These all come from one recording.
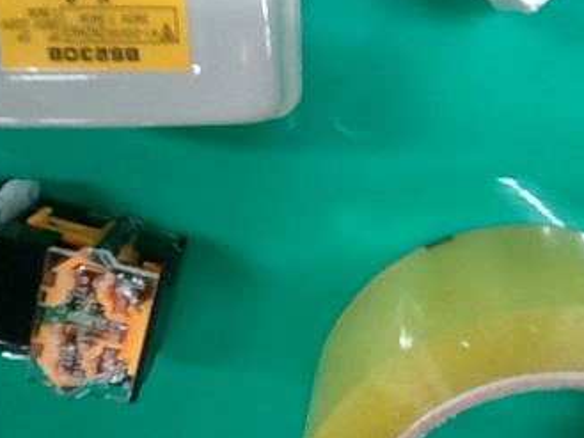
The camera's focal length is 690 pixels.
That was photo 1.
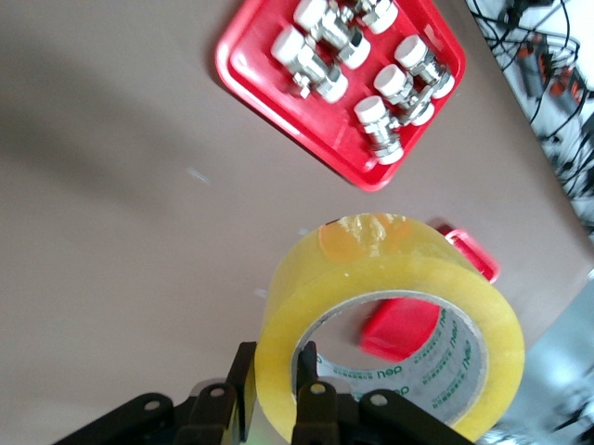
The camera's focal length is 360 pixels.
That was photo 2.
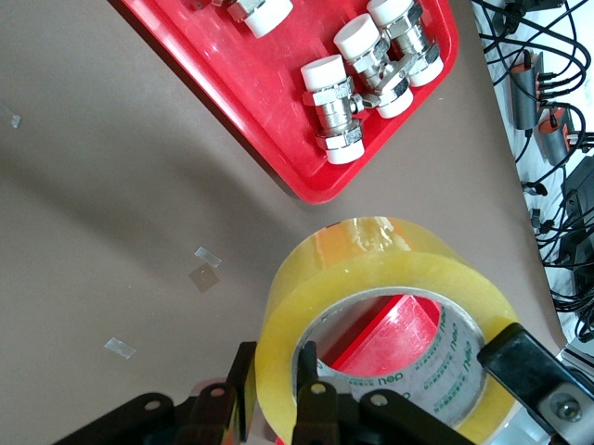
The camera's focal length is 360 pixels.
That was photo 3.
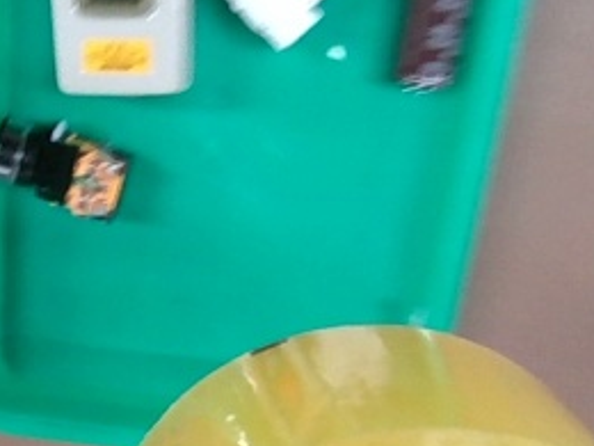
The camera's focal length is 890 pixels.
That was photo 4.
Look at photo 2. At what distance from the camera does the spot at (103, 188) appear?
0.452m
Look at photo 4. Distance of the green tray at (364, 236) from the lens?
0.474m
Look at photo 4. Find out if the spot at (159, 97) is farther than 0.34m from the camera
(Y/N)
Y
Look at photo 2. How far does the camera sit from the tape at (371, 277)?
0.131m
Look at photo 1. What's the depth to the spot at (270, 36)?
0.115m
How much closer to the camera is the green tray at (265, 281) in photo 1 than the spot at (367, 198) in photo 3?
0.293m
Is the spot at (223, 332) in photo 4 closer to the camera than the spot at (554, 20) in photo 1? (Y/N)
N
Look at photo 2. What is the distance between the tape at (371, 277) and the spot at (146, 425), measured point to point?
0.085m
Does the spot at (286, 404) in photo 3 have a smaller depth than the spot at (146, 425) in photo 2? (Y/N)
N
